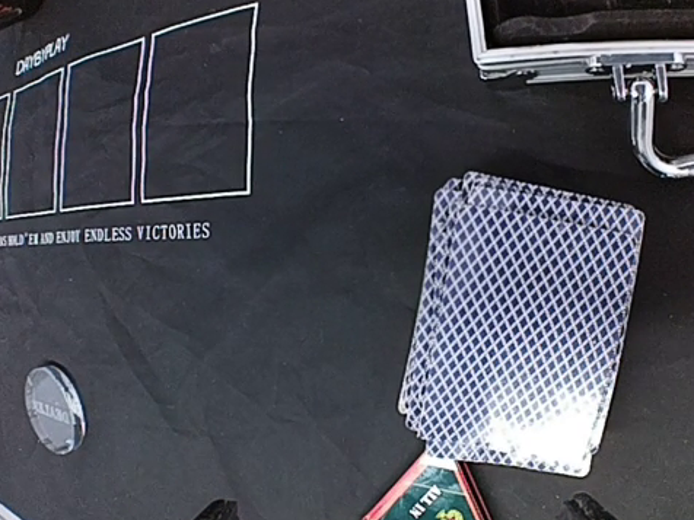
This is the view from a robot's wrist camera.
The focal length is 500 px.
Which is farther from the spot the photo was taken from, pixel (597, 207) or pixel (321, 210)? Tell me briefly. My answer is pixel (321, 210).
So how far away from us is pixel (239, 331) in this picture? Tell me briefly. That's 22.6 cm.
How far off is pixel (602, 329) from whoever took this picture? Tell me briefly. Around 14.1 cm.
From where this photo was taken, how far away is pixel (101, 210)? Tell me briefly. Around 26.2 cm.
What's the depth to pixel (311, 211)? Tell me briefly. I'd say 21.0 cm.
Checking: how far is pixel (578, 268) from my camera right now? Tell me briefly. 14.7 cm from the camera.
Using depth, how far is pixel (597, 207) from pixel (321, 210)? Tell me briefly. I'd say 11.0 cm.
